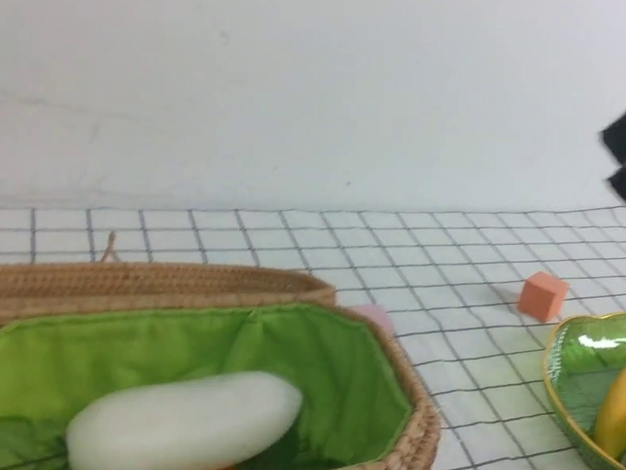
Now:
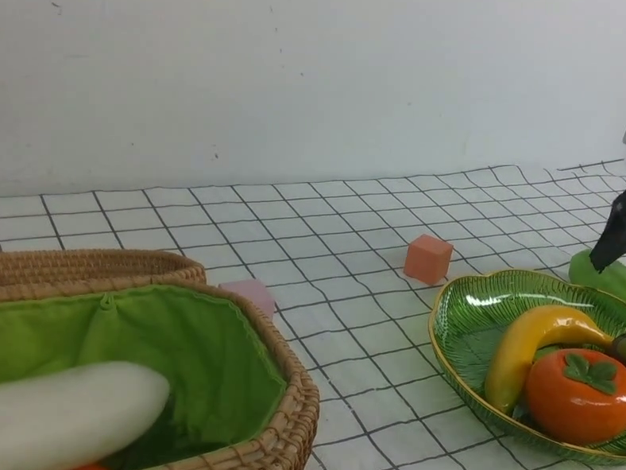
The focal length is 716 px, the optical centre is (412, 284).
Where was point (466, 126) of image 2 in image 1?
[588, 165]
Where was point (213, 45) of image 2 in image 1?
[353, 80]
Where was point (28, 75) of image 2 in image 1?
[188, 101]
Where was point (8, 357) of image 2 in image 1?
[162, 361]
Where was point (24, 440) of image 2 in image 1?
[171, 439]
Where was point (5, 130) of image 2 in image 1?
[163, 150]
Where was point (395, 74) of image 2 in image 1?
[522, 112]
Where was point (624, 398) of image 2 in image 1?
out of view
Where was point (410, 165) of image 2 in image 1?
[528, 200]
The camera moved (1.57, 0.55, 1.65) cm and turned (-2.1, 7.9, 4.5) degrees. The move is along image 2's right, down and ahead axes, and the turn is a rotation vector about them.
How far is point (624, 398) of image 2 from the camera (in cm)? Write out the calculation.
Same point in image 1: out of view, so can't triangulate
Depth by eye ~ 55.8 cm
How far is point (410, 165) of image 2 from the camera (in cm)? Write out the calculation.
Same point in image 1: (528, 200)
Lens distortion: small
Corrected for the turn = (528, 200) rotated by (2.1, -7.9, -4.5) degrees = (421, 169)
Disparity in x = 421 - 410 = 11 px
Pixels from centre = 421 - 412 = 9 px
Depth = (focal length * move right - pixels from centre * move ahead) / disparity = (716 * 1.57 - 9 * 1.65) / 11 = (1124.12 - 14.85) / 11 = 1109.27 / 11 = 100.8 cm
